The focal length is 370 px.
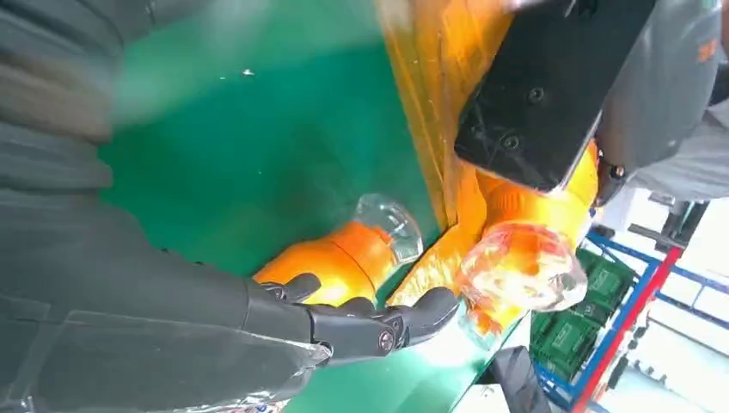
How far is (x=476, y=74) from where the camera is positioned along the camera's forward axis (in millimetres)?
345

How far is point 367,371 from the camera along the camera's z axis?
43.1 centimetres

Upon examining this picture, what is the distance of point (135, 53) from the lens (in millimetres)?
165

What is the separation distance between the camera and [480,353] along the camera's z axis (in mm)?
689

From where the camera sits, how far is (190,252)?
0.221 meters

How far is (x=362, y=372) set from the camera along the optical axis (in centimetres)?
42.4
